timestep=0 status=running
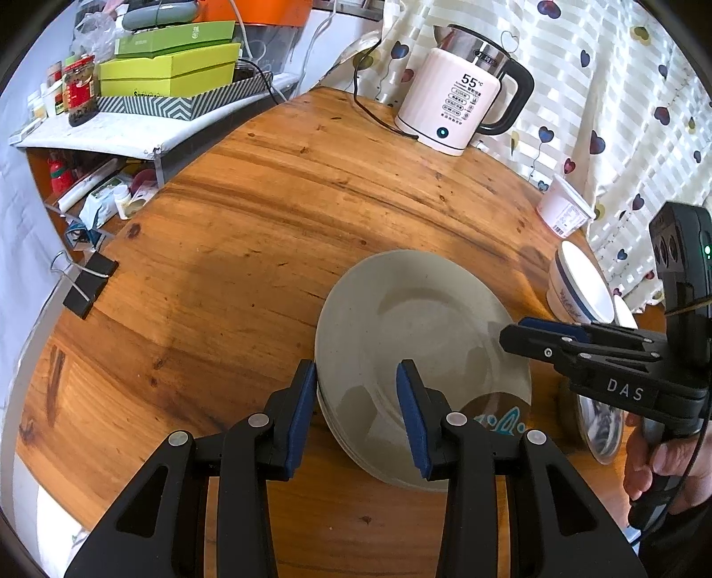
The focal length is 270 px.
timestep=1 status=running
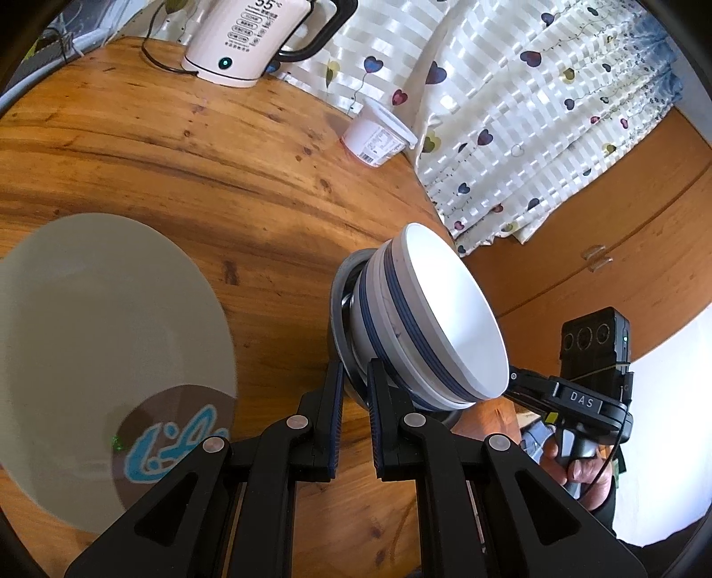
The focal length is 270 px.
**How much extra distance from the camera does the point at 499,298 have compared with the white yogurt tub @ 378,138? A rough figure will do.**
~25 in

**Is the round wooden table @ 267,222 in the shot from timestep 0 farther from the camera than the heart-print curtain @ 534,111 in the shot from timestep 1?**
no

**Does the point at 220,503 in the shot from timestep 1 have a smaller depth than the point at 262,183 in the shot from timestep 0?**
yes

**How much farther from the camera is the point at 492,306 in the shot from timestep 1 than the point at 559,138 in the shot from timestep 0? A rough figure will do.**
22 in

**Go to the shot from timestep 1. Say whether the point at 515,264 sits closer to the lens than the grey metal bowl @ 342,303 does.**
no

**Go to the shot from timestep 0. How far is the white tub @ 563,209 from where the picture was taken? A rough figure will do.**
~15 in

